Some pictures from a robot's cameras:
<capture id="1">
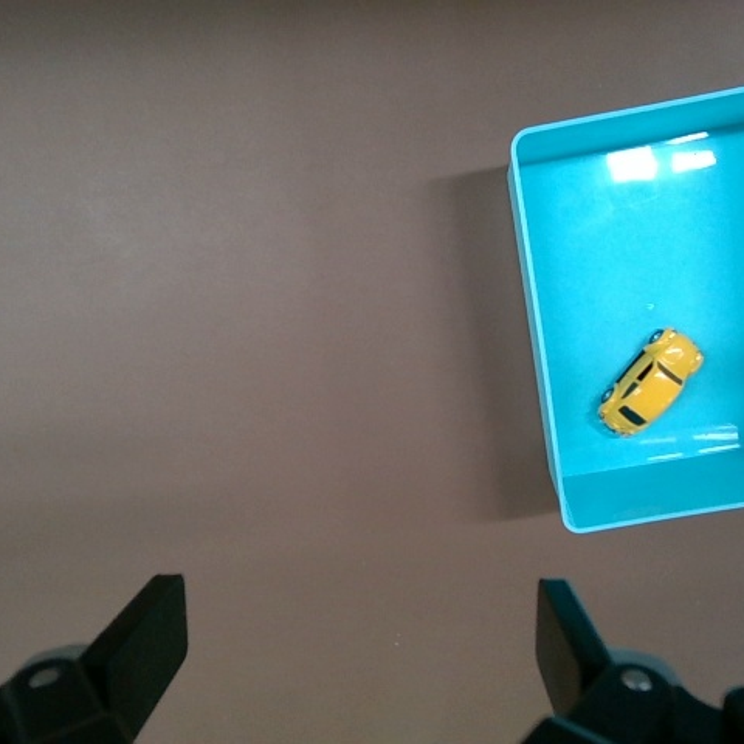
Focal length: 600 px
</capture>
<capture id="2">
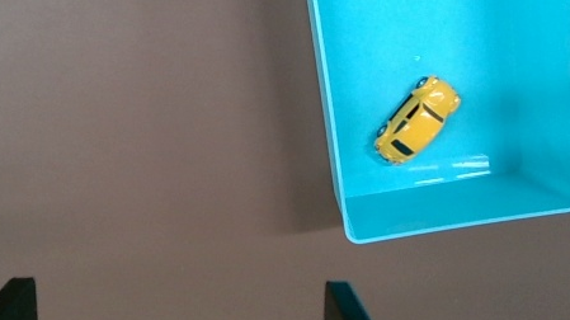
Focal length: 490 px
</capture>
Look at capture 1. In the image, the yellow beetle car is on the right.
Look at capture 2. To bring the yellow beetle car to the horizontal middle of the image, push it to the left.
